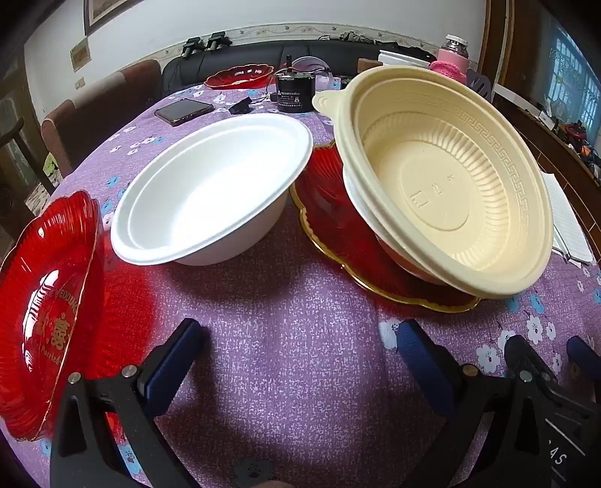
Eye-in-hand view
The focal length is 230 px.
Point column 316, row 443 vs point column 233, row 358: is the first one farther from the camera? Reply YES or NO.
NO
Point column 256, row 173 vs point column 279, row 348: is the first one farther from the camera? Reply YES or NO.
YES
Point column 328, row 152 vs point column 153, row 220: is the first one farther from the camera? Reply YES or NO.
YES
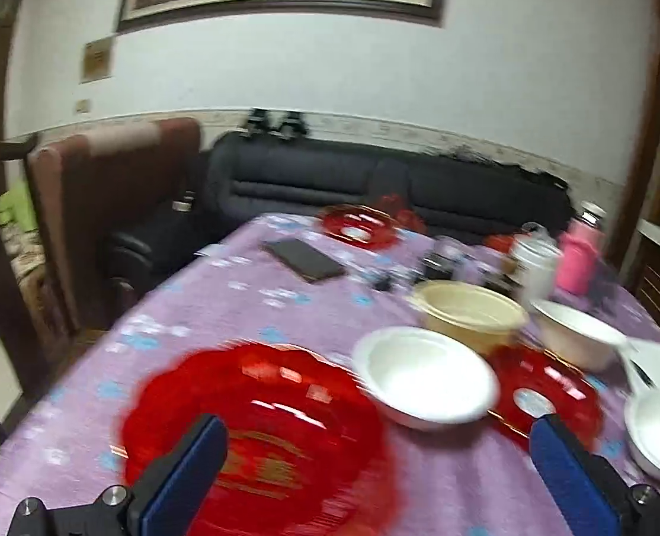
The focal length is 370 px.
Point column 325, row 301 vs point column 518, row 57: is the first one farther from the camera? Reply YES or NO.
NO
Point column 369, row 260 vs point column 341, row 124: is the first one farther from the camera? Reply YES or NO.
NO
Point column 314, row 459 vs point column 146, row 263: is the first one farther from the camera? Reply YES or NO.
NO
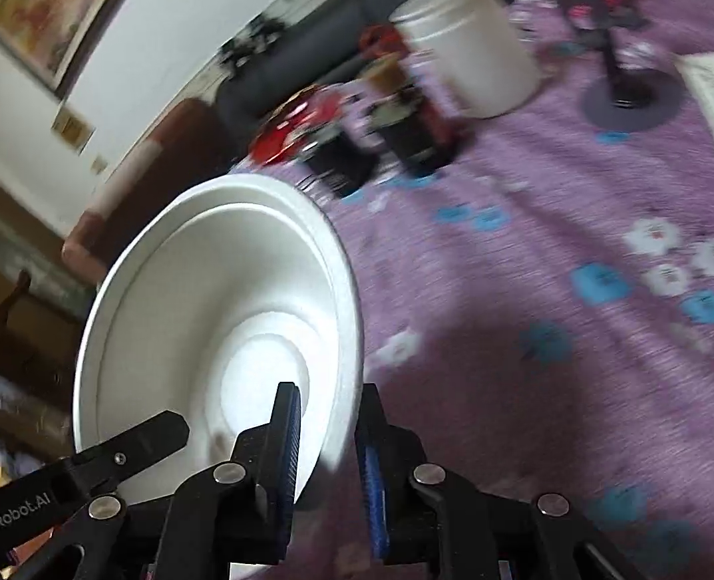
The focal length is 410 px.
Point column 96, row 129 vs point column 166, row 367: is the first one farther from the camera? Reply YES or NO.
YES
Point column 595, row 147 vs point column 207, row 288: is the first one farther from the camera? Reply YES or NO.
YES
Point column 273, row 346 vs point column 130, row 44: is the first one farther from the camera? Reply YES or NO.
NO
